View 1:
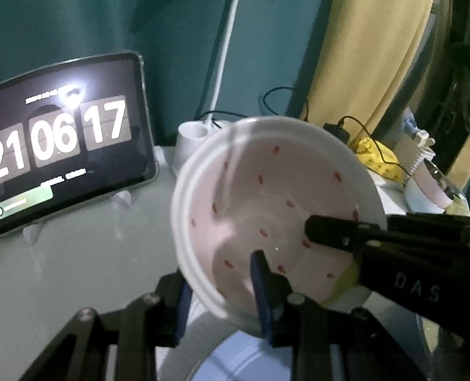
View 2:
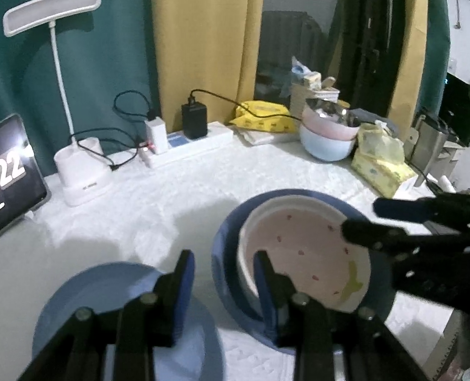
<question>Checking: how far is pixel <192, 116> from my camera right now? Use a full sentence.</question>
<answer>From the lens, pixel <192, 116> is about 39.6 centimetres away.</answer>
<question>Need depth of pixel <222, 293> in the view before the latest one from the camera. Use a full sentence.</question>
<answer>Pixel <222, 293> in the view before the latest one lies at roughly 9.4 centimetres from the camera.</answer>
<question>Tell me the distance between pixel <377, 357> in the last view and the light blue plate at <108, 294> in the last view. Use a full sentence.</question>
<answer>The actual distance between pixel <377, 357> in the last view and the light blue plate at <108, 294> in the last view is close to 23.1 centimetres.</answer>
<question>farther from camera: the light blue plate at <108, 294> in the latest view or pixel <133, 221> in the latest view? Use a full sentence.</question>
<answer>Looking at the light blue plate at <108, 294> in the latest view and pixel <133, 221> in the latest view, the one further back is pixel <133, 221> in the latest view.</answer>
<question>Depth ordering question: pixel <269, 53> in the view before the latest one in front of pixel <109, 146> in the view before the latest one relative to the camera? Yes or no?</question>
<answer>No.</answer>
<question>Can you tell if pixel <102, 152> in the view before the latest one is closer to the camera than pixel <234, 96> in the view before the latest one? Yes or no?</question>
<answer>Yes.</answer>
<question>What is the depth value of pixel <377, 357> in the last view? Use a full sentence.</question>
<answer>Pixel <377, 357> in the last view sits 4.4 centimetres from the camera.</answer>
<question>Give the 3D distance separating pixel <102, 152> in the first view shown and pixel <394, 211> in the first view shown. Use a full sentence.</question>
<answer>Going straight from pixel <102, 152> in the first view shown to pixel <394, 211> in the first view shown covers 51.7 centimetres.</answer>
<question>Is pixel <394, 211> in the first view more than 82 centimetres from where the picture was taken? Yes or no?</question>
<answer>No.</answer>
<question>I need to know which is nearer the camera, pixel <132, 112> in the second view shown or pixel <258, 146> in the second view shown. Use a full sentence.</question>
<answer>Comparing how far pixel <132, 112> in the second view shown and pixel <258, 146> in the second view shown are from the camera, the nearer is pixel <132, 112> in the second view shown.</answer>
